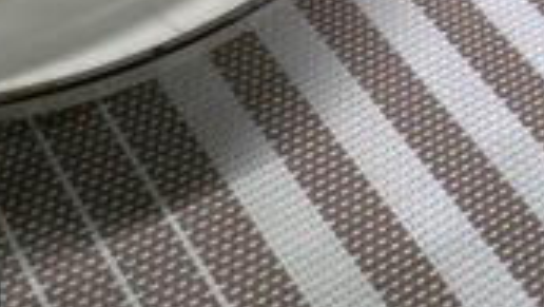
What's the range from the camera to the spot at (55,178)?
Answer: The depth is 4.9 in.
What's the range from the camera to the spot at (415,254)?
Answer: The depth is 4.8 in.
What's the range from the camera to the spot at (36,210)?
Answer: The depth is 4.8 in.
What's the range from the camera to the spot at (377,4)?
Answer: The depth is 5.8 in.
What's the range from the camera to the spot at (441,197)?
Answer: The depth is 5.0 in.
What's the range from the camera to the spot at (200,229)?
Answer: The depth is 4.8 in.
